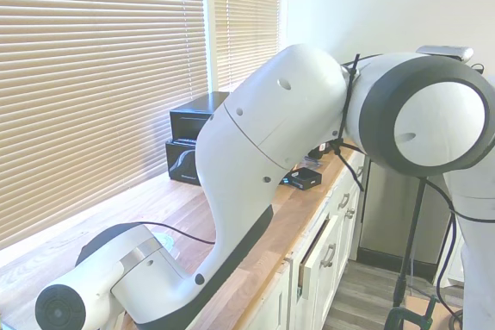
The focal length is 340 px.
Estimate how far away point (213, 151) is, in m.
0.357
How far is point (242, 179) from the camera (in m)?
0.356
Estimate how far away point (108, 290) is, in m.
0.442
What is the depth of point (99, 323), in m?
0.448
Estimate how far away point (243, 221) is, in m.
0.378
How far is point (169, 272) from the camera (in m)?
0.462
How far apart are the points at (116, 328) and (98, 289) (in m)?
0.246
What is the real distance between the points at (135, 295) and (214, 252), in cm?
12.7
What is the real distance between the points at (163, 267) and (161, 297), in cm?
4.0
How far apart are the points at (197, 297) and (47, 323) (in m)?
0.185
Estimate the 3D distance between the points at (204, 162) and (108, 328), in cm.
38.3
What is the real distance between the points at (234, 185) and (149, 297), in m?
0.197
